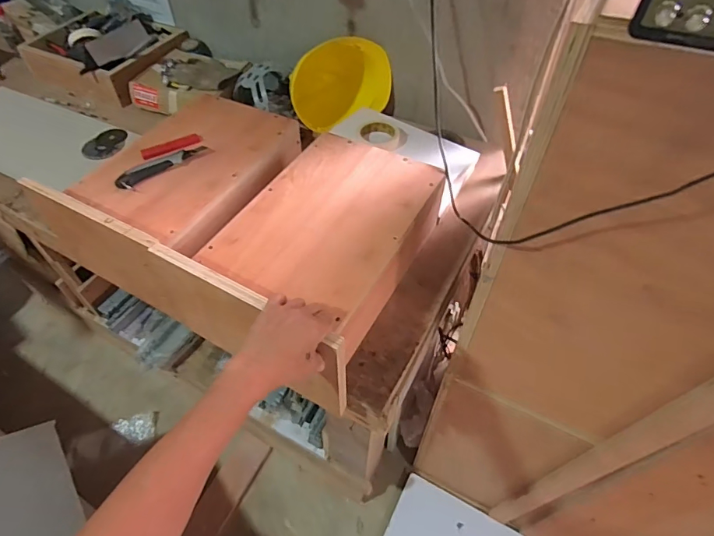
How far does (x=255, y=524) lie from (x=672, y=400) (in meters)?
1.146

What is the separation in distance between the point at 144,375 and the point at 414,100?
1.219 m

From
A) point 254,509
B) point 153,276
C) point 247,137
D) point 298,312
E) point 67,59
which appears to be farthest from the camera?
point 254,509

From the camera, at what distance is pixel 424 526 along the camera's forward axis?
126.1 cm

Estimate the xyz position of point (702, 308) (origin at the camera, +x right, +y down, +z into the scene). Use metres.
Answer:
(0.388, 0.045, 0.531)

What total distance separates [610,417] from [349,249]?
50.5cm

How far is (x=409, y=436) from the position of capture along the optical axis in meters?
1.293

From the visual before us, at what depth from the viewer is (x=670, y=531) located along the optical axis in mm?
905

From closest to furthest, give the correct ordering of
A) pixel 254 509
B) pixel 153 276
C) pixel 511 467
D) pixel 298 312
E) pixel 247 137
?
1. pixel 298 312
2. pixel 153 276
3. pixel 247 137
4. pixel 511 467
5. pixel 254 509

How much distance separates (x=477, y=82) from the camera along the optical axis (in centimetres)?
100.6

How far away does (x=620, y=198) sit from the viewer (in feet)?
1.604

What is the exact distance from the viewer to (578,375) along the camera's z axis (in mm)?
732

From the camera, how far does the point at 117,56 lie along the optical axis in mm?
1096

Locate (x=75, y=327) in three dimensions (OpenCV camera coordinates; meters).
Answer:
(-1.113, 0.235, 1.666)

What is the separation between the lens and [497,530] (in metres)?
1.250

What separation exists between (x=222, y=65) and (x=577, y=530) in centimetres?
146.2

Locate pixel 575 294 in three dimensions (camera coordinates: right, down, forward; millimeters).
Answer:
(285, 35, 605)

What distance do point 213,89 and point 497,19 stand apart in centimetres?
66.5

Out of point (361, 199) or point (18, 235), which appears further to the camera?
point (18, 235)

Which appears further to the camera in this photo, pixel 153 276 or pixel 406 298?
pixel 406 298

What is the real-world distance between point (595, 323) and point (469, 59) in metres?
0.636

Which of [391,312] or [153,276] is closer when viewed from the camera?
[153,276]

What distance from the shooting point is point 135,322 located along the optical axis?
1.401 metres
